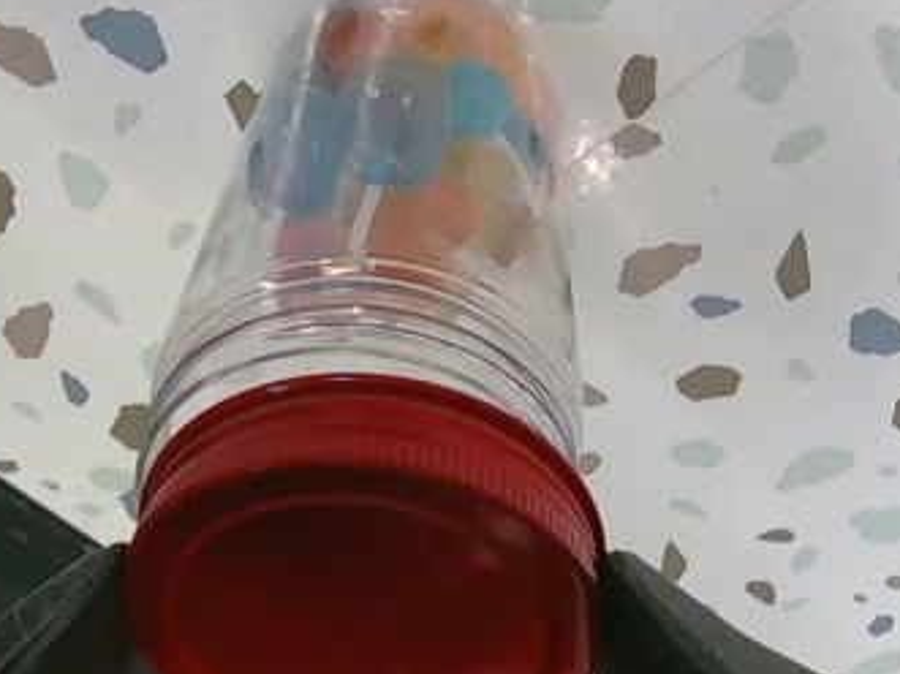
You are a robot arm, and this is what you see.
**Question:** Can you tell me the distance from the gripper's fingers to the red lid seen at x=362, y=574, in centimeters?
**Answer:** 0.8 cm

